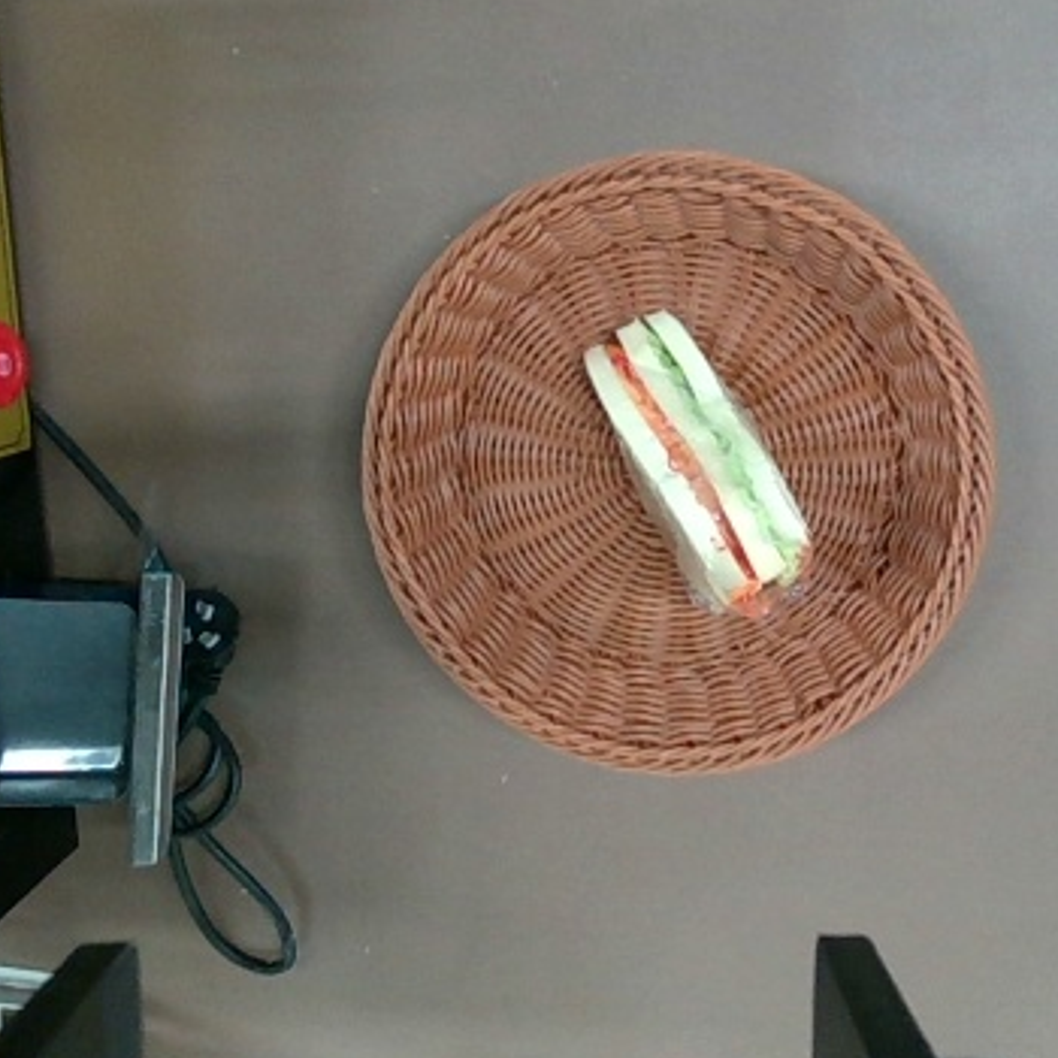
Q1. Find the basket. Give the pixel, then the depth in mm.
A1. (485, 533), 600mm

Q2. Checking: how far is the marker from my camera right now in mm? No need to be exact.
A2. Can't see any marker

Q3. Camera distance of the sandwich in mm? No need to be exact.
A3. 503

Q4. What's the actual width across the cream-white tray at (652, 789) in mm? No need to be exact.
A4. Not in view

